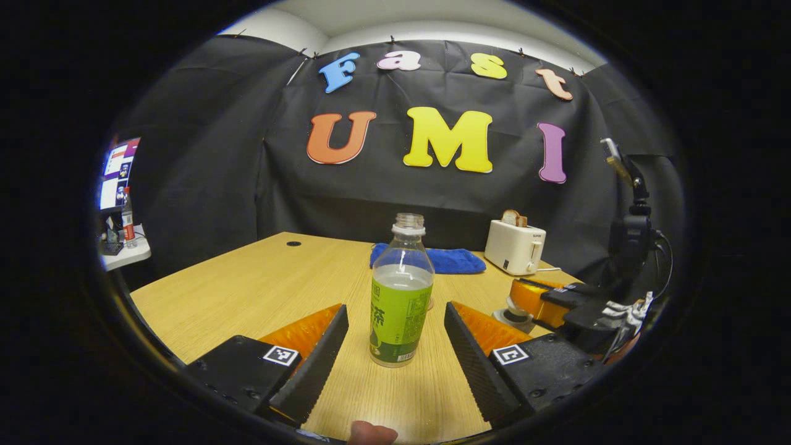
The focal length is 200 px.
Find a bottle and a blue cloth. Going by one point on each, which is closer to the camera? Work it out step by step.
Bottle: pixel (402, 282), depth: about 15.2 cm
Blue cloth: pixel (454, 261), depth: about 53.9 cm
Depths: 15.2 < 53.9
Answer: bottle
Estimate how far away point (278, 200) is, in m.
0.758
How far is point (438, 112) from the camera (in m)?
0.637
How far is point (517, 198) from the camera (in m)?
0.649
